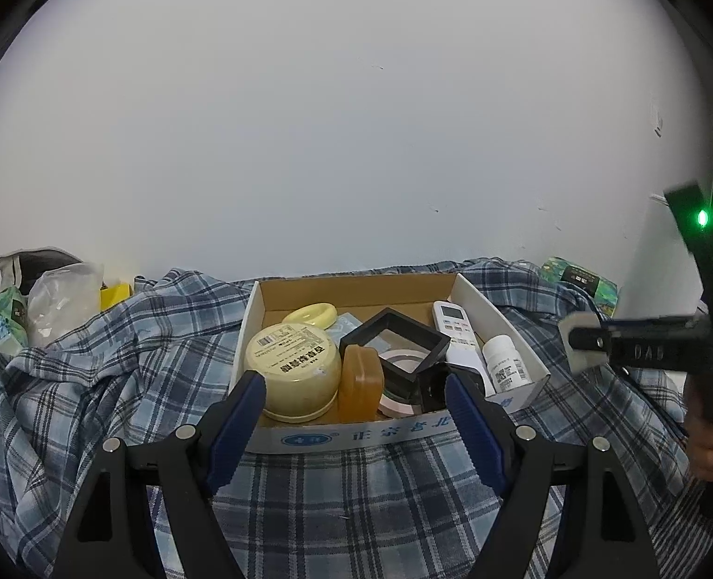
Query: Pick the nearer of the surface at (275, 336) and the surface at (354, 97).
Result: surface at (275, 336)
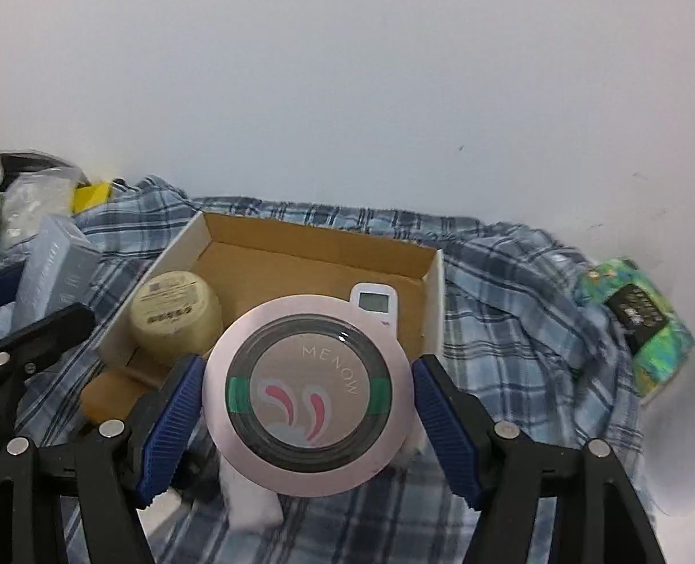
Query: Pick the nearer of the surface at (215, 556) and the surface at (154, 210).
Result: surface at (215, 556)
